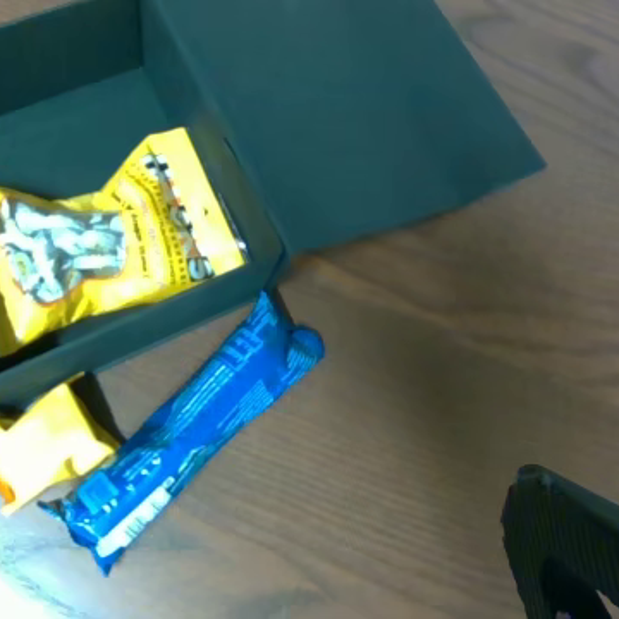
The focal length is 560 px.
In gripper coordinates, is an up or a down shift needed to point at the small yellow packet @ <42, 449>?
Shift down.
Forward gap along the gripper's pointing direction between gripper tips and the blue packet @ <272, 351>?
About 8.2 in, forward only.
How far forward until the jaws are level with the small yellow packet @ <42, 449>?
It's 6.8 in.
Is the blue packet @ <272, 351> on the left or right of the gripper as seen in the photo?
I'd say right.
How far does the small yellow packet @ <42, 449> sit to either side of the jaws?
Probably 4.1 in left.
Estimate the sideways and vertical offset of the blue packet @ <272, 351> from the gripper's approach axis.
Move 0.9 in right and 3.3 in down.
